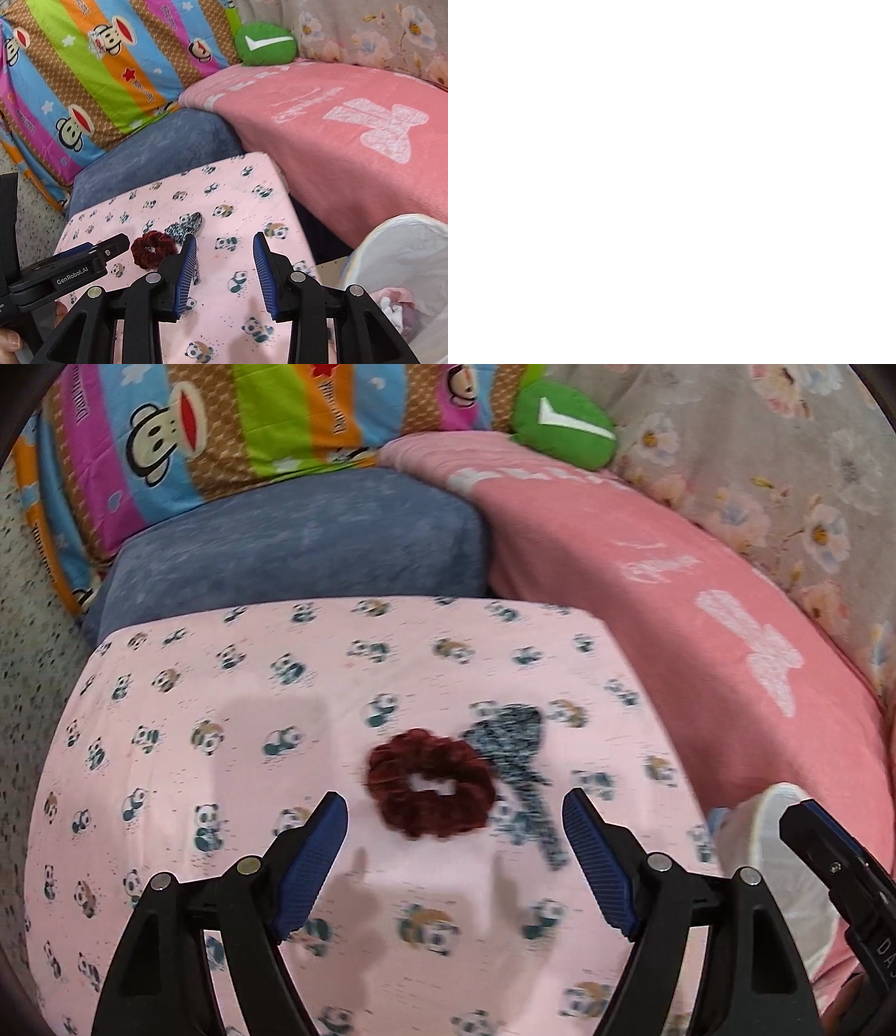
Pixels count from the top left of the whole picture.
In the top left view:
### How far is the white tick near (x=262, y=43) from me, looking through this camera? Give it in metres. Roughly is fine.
0.88 metres

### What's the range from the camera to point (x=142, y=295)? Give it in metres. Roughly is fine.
0.06 metres

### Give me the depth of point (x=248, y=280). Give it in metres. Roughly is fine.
0.23 metres

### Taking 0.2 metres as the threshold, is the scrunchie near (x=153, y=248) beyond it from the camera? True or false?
true

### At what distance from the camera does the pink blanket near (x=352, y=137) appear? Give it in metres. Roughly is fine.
0.30 metres

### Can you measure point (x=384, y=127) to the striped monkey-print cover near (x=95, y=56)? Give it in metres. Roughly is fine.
1.02 metres

